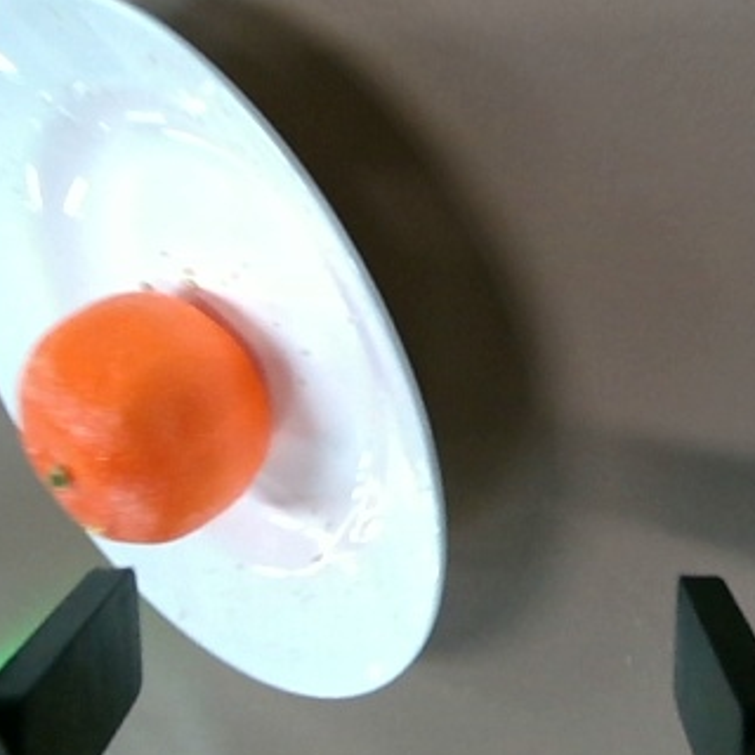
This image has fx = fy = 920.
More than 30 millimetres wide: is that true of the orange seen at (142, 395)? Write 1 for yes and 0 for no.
1
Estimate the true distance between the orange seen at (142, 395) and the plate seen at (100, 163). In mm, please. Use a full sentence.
The distance separating the orange seen at (142, 395) and the plate seen at (100, 163) is roughly 80 millimetres.
